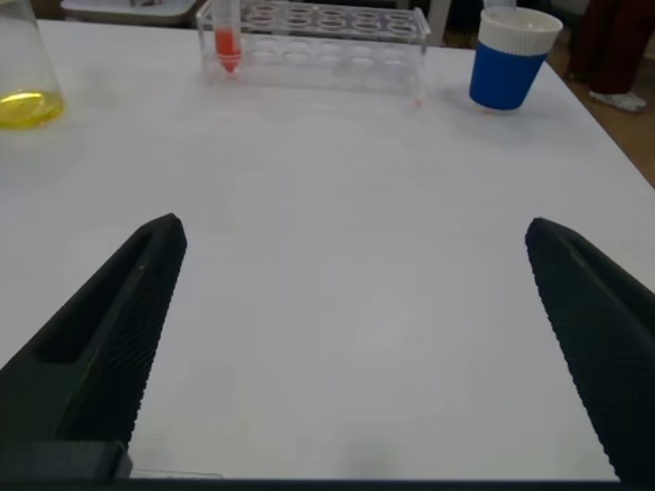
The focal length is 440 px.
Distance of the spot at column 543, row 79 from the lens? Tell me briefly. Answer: 564 millimetres from the camera.
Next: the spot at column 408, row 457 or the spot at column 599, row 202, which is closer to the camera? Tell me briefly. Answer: The spot at column 408, row 457, I think.
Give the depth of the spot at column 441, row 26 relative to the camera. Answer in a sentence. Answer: I'd estimate 1708 millimetres.
